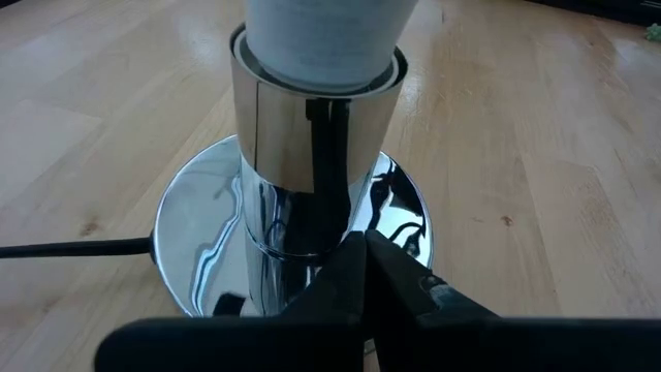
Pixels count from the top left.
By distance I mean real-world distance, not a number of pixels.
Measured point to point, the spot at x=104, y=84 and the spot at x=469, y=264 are 9.3 in apart.
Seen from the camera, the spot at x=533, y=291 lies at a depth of 6.0 in.
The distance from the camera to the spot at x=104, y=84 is 8.2 in.
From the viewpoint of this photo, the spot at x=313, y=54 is 2.6 in away.
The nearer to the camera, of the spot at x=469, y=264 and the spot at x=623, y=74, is the spot at x=469, y=264.
